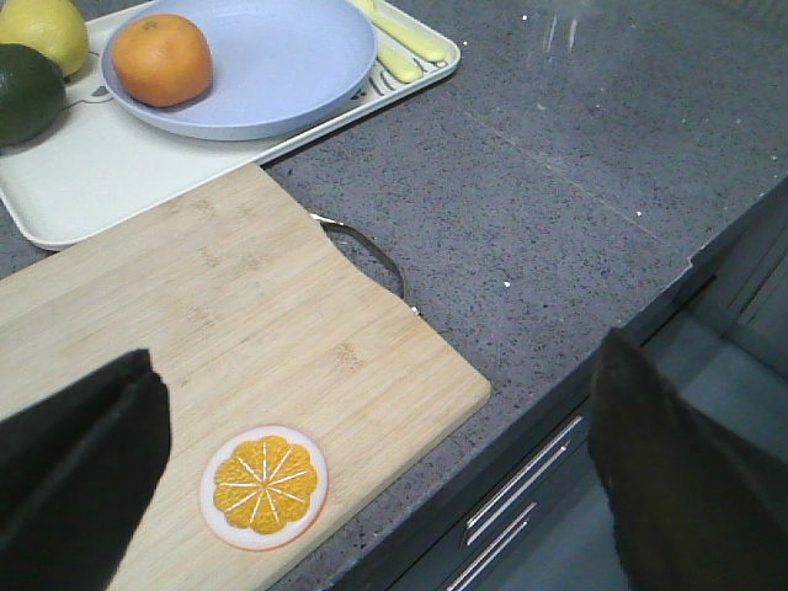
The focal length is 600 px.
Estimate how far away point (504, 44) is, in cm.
57.5
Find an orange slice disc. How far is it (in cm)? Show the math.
Position in the image: (264, 486)
Edge pixels: (201, 487), (326, 487)
Size in the image = 326 - 201 = 125 px
Physical size ≈ 5.8 cm
Distance from the camera = focal length × physical size / size in the image = 600 × 5.8 / 125 = 27.8 cm
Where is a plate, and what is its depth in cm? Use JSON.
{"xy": [291, 58], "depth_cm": 55.1}
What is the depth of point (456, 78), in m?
0.538
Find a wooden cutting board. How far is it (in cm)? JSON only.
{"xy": [264, 329], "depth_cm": 34.2}
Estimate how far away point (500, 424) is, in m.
0.322
